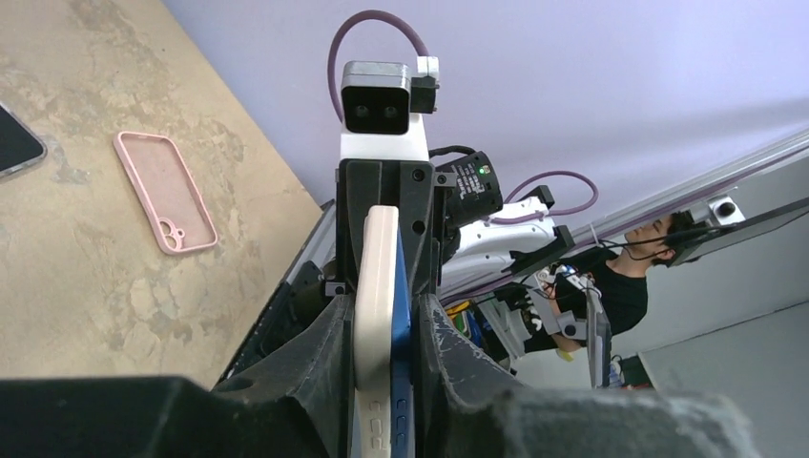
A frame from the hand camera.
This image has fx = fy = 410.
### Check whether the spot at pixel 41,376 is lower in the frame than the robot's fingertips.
yes

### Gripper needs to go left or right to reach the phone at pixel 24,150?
left

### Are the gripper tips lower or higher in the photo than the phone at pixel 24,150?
lower

